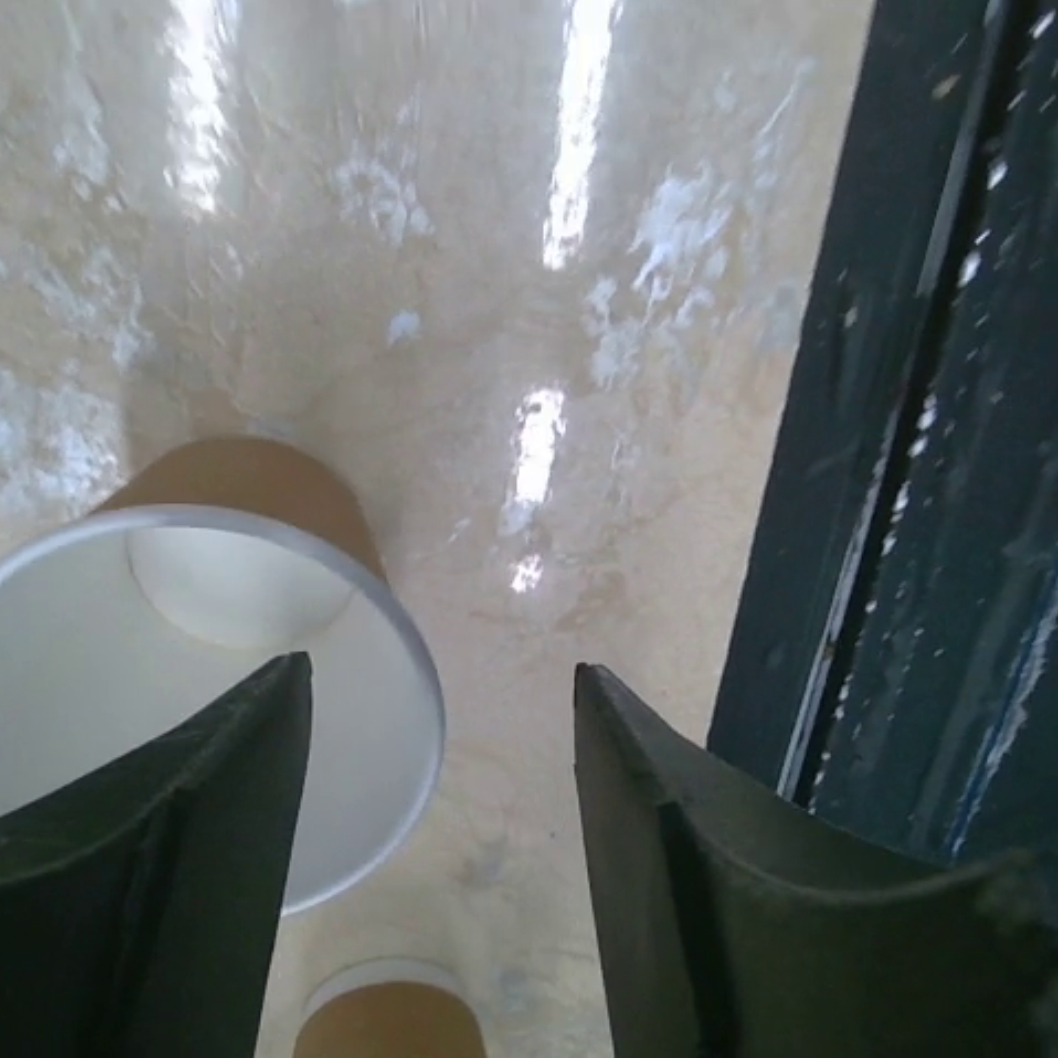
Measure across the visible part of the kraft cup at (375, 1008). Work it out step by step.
Physical size ≈ 5.7 cm
Opposite edges: (305, 1008), (469, 1008)
Size in pixels = 469 - 305 = 164 px
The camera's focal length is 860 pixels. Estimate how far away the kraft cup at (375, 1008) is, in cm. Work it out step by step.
Depth = focal length × physical size / size in pixels = 860 × 5.7 / 164 = 29.9 cm
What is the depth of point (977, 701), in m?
0.289
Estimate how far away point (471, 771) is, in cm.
27.7
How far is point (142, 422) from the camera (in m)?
0.219
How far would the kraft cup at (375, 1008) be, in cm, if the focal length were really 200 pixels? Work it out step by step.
Depth = focal length × physical size / size in pixels = 200 × 5.7 / 164 = 7.0 cm
